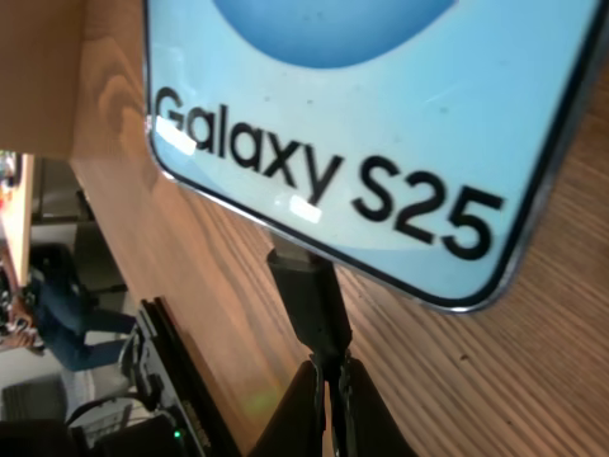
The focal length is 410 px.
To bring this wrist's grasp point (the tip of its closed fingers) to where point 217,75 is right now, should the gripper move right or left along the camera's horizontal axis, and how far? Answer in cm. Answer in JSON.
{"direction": "left", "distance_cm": 2.0}

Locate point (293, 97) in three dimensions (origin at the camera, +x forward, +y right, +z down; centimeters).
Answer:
(5.7, -0.1, -1.8)

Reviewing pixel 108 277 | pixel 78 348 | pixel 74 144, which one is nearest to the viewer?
pixel 74 144

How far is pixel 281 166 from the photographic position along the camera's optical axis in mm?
62

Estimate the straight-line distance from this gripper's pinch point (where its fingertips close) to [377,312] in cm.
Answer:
12.3

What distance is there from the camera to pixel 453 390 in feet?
0.593

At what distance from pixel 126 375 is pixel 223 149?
1.349 feet

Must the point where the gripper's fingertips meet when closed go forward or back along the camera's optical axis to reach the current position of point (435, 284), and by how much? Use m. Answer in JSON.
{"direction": "back", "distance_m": 0.043}

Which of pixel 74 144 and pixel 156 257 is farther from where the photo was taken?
pixel 74 144

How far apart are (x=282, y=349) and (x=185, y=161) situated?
0.731 feet

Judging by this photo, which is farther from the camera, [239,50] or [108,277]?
[108,277]

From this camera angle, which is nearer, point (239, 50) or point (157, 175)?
point (239, 50)

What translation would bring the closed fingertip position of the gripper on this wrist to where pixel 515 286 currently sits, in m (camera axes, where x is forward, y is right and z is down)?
(0.062, 0.077, -0.012)

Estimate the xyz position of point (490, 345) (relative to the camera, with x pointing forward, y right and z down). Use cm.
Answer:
(16.7, 7.8, 4.9)

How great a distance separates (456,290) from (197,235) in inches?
13.14

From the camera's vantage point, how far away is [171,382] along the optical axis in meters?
0.358

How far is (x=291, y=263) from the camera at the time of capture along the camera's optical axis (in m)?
0.084

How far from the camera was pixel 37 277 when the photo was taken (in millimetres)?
1977

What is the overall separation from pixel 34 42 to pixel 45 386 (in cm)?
280.8

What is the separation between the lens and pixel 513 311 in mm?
158

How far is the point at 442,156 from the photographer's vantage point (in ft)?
0.153

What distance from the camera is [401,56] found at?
0.046 meters

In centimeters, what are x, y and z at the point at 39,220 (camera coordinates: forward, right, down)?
(195.9, -120.5, -3.8)

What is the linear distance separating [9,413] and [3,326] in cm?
87.0

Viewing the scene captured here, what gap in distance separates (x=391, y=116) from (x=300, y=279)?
0.044 metres

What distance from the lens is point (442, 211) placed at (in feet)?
0.159

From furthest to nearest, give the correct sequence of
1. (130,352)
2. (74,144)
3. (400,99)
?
(74,144)
(130,352)
(400,99)
